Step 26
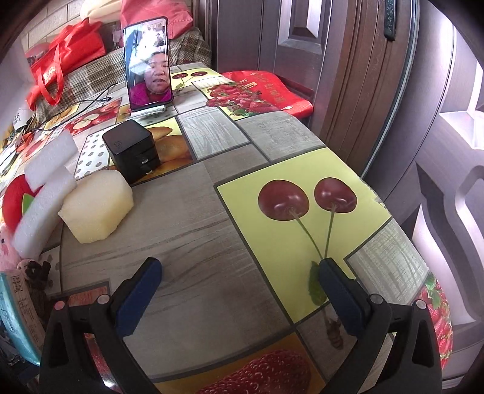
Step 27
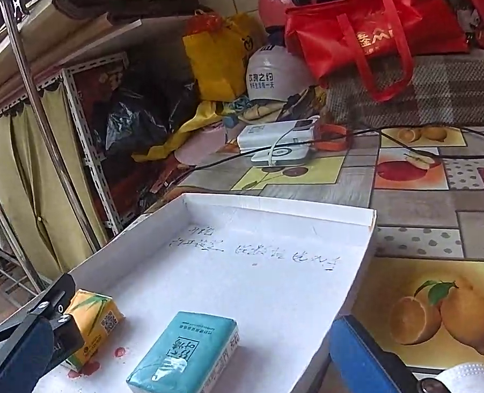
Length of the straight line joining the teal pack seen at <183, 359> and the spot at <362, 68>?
approx 64.1 cm
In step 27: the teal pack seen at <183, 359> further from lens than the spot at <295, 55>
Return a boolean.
false
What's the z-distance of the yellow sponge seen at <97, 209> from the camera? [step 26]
Looks like 10.5 cm.
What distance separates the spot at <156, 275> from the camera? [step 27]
It's roughly 33.2 cm from the lens.
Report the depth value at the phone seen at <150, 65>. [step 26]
That's 20.0 cm.
